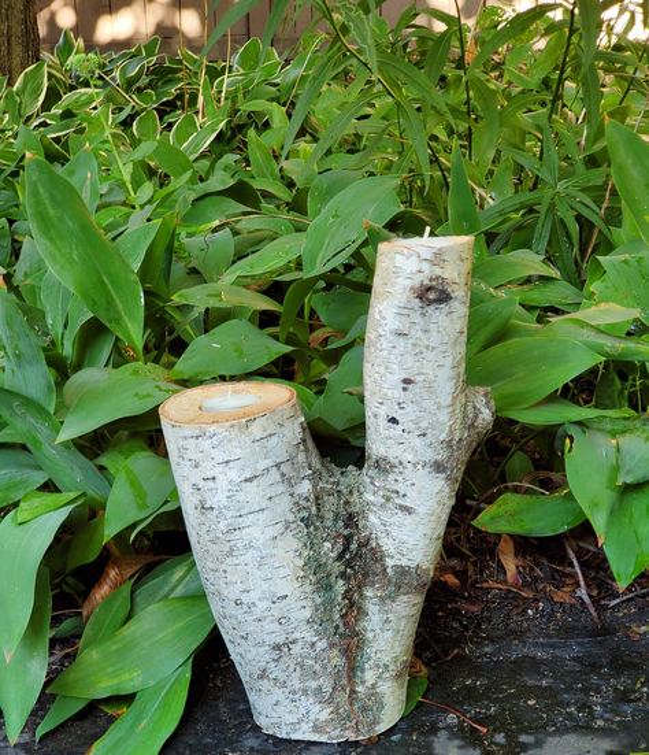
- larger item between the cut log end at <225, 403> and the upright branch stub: The upright branch stub.
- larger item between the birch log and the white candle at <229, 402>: The birch log.
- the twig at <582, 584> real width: 0.2 in.
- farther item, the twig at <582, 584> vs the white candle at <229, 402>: The twig.
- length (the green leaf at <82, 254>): 6.2 in.
